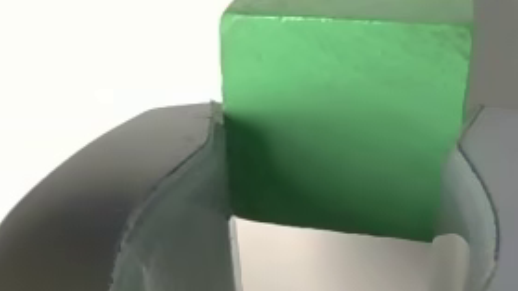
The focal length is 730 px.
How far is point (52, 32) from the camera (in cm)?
24.3
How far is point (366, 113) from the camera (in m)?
0.11
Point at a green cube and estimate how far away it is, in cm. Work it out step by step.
Position in the image: (346, 49)
Endpoints: (223, 79), (465, 103)
Apparent span = √((465 - 223)² + (103 - 79)²) = 243 px
Actual span ≈ 3.6 cm
Depth = focal length × actual span / apparent span = 730 × 3.6 / 243 = 10.8 cm
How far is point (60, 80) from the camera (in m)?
0.25
